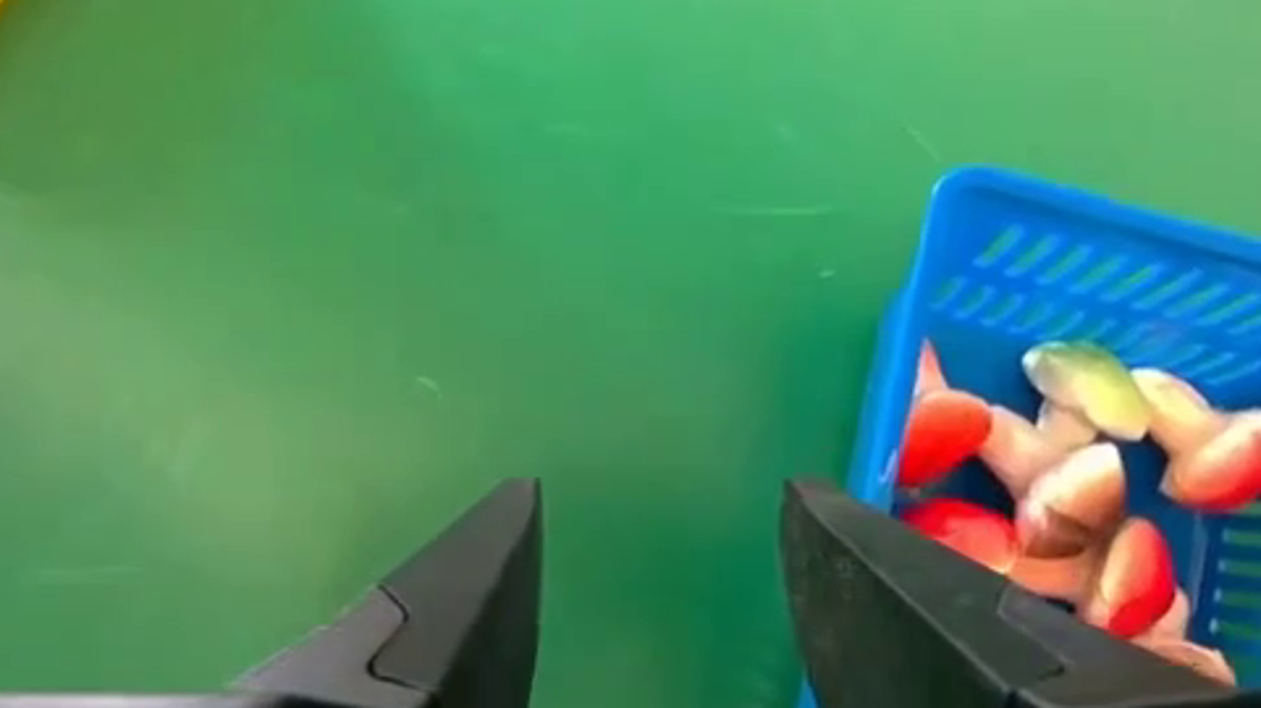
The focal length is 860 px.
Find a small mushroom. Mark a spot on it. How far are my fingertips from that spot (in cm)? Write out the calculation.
Where the fingertips would meet: at (683, 528), depth ≈ 10.9 cm
Small mushroom: at (1225, 447), depth ≈ 18.6 cm
Forward = object depth - fingertip depth = 18.6 - 10.9 = 7.7 cm
Right of the fingertips ≈ 12.7 cm
Down from the fingertips ≈ -0.4 cm
Straight-line distance = √(forward² + right² + down²) = √(7.7² + 12.7² + (-0.4)²) = 14.9 cm
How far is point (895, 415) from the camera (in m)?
0.154
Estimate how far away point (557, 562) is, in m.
0.204
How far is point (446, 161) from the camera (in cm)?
21.8
